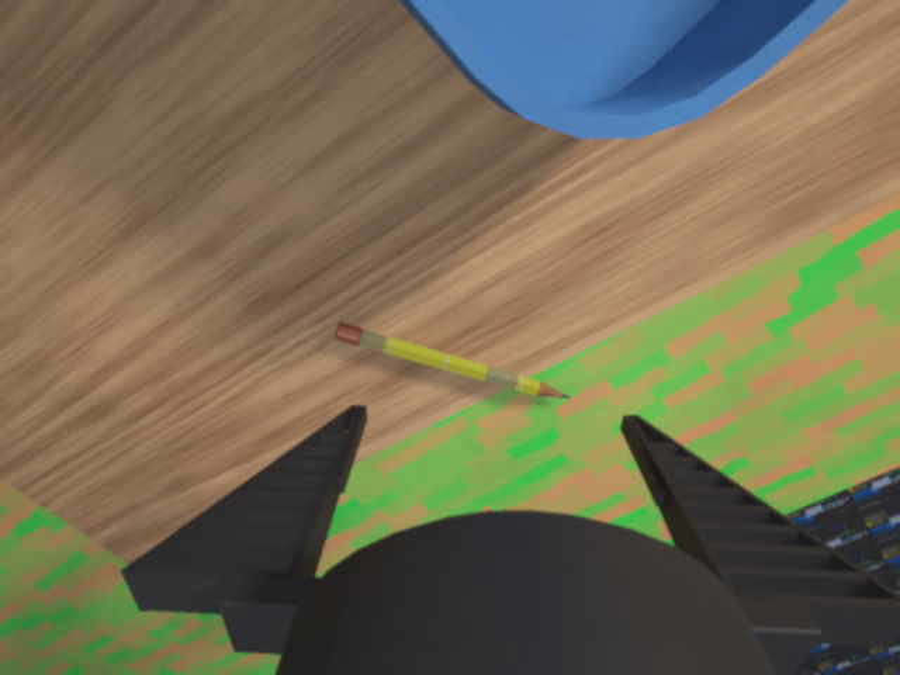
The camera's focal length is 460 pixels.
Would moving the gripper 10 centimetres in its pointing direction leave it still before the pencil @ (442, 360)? no
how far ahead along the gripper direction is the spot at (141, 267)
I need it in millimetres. 69 millimetres
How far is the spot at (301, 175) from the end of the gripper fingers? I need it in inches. 4.6 inches
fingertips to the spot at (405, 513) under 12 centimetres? no
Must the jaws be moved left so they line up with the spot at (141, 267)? yes
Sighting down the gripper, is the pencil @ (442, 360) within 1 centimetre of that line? no
